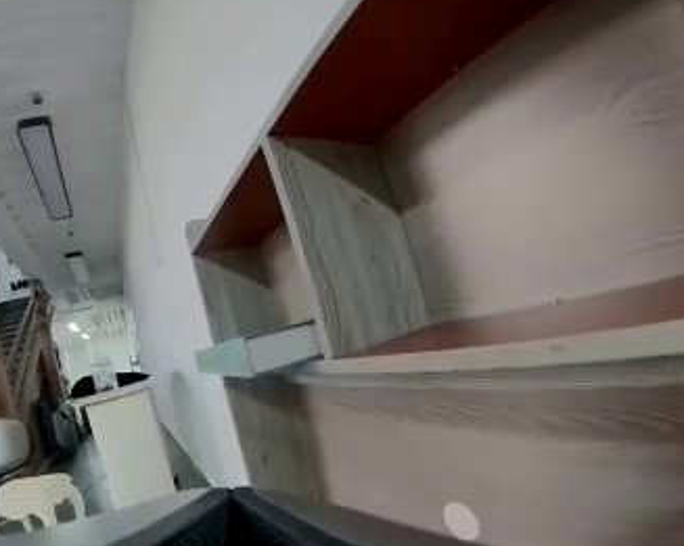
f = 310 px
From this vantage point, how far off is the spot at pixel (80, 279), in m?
3.178 m.
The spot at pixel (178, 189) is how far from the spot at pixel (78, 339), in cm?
383.5 cm.
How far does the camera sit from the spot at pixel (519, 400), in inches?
10.4 in.
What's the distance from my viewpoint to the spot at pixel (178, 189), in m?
0.958 m.
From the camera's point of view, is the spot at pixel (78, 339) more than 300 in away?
No.
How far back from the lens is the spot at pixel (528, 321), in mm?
218 mm.
